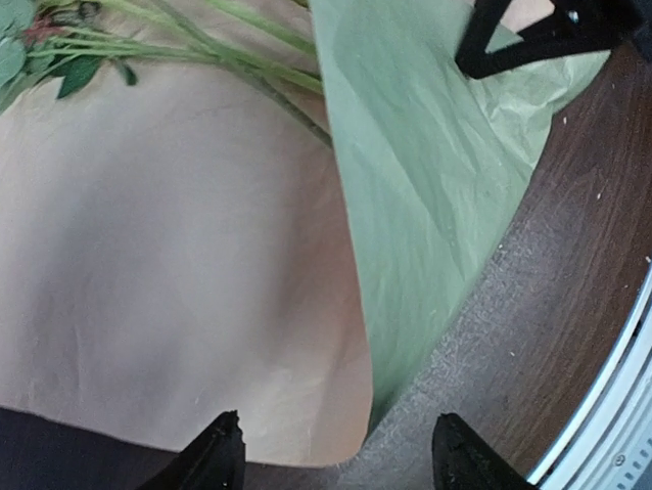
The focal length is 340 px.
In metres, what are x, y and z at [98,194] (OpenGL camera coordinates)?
(-0.138, 0.031, -0.177)

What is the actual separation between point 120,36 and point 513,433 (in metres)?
0.36

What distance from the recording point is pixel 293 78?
178 mm

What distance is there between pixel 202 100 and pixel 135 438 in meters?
0.21

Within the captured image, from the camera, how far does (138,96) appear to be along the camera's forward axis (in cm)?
18.0

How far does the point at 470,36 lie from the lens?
129 millimetres

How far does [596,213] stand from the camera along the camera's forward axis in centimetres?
17.4

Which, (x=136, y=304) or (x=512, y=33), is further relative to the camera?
(x=136, y=304)

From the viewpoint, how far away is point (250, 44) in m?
0.18

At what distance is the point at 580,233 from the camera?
174 mm

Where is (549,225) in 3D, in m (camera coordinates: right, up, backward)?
(0.132, 0.012, -0.174)

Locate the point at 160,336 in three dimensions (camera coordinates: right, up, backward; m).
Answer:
(-0.092, -0.050, -0.171)

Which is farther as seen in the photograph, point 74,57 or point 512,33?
point 74,57

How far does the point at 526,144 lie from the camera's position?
16.4 centimetres

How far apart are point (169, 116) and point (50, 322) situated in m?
0.15

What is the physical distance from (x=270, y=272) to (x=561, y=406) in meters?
0.20

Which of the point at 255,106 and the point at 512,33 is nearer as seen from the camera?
the point at 512,33

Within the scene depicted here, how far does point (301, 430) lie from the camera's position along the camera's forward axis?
168mm

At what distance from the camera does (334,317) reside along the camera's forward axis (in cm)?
17.1

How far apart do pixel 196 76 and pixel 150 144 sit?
49mm

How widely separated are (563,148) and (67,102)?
334 mm
